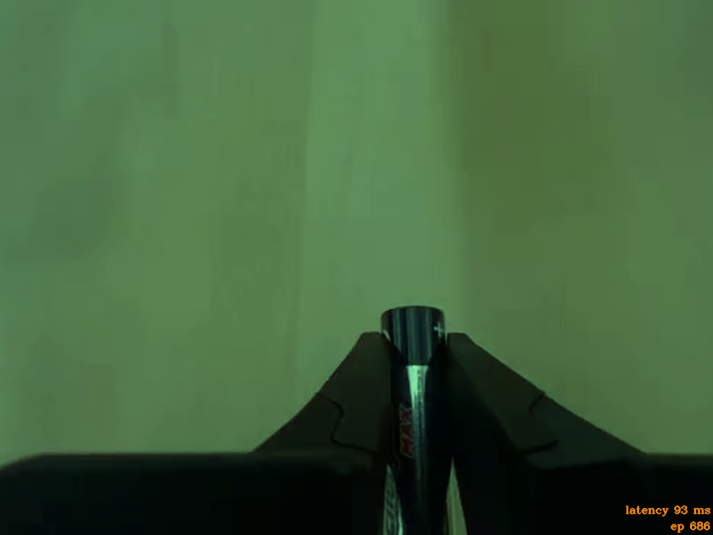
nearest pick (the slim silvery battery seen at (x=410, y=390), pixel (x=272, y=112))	The slim silvery battery seen at (x=410, y=390)
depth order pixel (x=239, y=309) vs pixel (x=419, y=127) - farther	Pixel (x=419, y=127)
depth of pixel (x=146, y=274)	143 mm
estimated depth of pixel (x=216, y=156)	158 mm
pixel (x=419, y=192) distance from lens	147 mm
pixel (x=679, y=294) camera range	127 mm
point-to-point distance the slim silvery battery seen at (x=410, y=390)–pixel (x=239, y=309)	61 mm
